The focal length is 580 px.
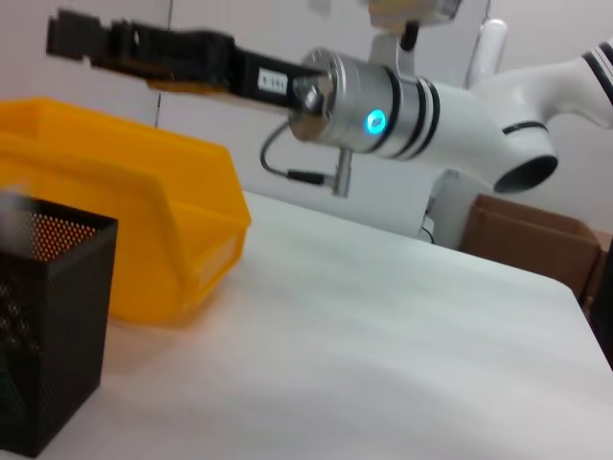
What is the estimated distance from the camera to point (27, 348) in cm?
27.6

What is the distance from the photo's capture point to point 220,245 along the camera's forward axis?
461mm

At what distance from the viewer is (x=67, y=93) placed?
669 mm

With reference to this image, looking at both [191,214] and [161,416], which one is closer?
[161,416]

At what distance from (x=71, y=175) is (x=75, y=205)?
0.022 m

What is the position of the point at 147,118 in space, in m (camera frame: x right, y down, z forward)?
(-0.214, -0.161, 0.824)

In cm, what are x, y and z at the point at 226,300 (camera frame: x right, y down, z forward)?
(-6.4, 5.9, 50.4)

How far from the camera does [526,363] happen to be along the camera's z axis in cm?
51.5

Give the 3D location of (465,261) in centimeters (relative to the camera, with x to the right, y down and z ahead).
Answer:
(20.9, 3.6, 74.1)

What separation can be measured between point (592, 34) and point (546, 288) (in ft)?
7.332

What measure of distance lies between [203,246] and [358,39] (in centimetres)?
38.3

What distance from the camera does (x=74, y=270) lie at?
286 millimetres

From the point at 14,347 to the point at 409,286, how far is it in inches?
16.85

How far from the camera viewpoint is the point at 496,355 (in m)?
0.517

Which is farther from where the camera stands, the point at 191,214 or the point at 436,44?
the point at 436,44

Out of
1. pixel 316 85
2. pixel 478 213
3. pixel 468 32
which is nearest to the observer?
pixel 316 85

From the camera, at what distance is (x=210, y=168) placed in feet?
1.677

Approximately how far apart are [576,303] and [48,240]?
23.06 inches

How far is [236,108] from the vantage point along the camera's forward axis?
813 millimetres

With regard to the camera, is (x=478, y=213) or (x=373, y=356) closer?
(x=373, y=356)

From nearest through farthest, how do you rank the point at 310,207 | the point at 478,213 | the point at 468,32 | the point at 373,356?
the point at 373,356 < the point at 468,32 < the point at 310,207 < the point at 478,213

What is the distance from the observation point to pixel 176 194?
1.721 ft

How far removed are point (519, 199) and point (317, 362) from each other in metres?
2.664
